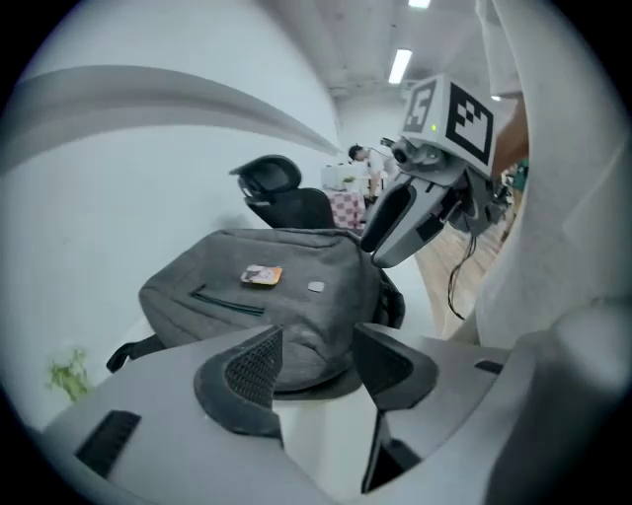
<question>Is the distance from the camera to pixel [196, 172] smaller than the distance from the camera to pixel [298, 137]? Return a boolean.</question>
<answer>true</answer>
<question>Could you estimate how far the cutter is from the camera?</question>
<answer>The camera can't see the cutter from here.</answer>
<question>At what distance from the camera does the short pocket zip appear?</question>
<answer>The distance from the camera to the short pocket zip comes out to 8.3 inches.</answer>
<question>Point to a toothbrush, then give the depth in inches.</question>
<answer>I can't see the toothbrush here.</answer>
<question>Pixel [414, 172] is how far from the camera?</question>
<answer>The photo places pixel [414, 172] at a depth of 5.2 inches.</answer>
